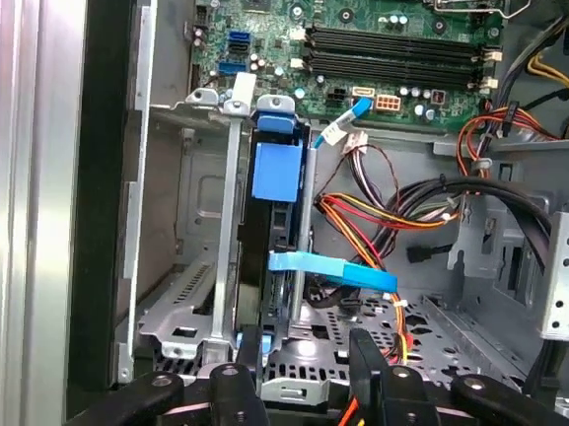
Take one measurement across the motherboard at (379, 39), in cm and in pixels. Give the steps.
Real span ≈ 24.2 cm
Endpoints: (194, 31), (499, 45)
Span in pixels = √((499 - 194)² + (45 - 31)²) = 305 px
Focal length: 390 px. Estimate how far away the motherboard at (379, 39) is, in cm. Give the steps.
Distance from the camera = focal length × real span / span in pixels = 390 × 24.2 / 305 = 30.9 cm
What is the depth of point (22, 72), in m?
0.34
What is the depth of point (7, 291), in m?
0.35
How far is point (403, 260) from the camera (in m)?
0.34
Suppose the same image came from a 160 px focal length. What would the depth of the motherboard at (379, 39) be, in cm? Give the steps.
Distance from the camera = focal length × real span / span in pixels = 160 × 24.2 / 305 = 12.7 cm
